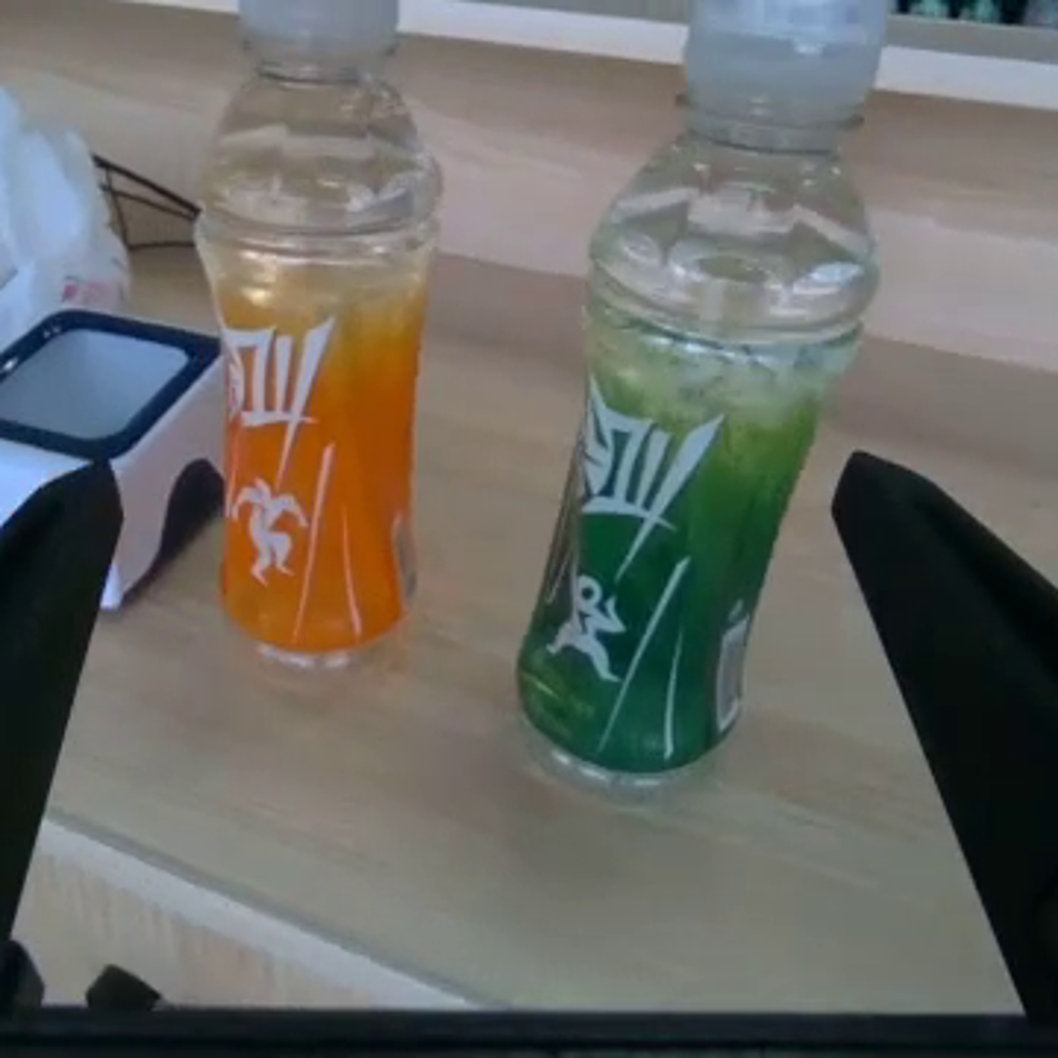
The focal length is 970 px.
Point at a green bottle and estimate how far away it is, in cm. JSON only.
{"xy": [683, 439], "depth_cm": 23.4}
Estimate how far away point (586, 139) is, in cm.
60.7
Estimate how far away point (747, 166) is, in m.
0.22
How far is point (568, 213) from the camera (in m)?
0.64
